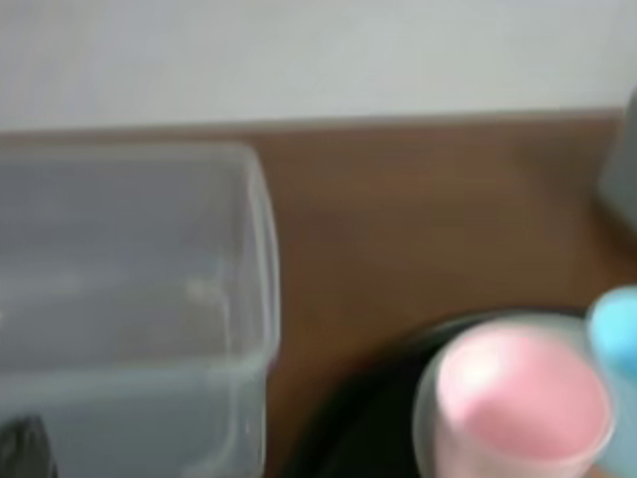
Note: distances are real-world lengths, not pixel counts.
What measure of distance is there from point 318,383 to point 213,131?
12.96 inches

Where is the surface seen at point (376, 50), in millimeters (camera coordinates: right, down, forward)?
(59, -190, 642)

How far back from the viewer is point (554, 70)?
2.276 feet

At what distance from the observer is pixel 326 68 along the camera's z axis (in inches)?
25.33

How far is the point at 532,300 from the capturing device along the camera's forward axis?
47.0 centimetres

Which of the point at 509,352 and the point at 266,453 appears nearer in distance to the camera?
the point at 509,352

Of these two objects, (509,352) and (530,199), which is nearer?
(509,352)

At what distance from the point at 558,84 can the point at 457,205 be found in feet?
0.82

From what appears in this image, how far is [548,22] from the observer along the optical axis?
2.163 ft

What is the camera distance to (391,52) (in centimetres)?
64.7

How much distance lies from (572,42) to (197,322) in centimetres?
51.2

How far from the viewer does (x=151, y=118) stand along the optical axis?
63.9 cm

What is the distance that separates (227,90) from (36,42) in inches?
6.69

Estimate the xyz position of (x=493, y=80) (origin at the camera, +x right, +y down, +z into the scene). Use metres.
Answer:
(0.192, -0.174, 0.687)

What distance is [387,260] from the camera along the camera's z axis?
1.637ft

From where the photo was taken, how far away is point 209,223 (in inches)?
17.34

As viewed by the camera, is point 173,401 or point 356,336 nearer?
point 173,401
